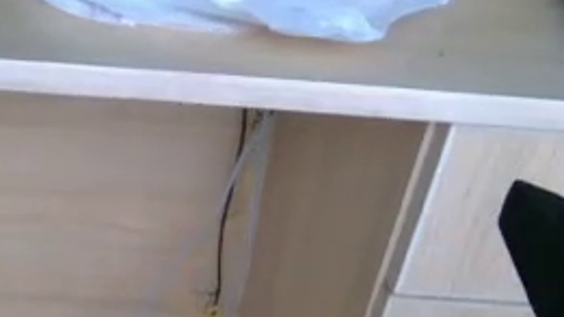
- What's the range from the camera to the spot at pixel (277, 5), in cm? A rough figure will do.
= 39
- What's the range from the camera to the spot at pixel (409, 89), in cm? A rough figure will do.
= 40
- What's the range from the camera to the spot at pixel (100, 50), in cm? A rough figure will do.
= 39
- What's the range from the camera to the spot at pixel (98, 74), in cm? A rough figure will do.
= 37
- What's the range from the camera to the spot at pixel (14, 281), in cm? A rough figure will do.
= 102
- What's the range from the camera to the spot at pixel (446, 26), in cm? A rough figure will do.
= 49
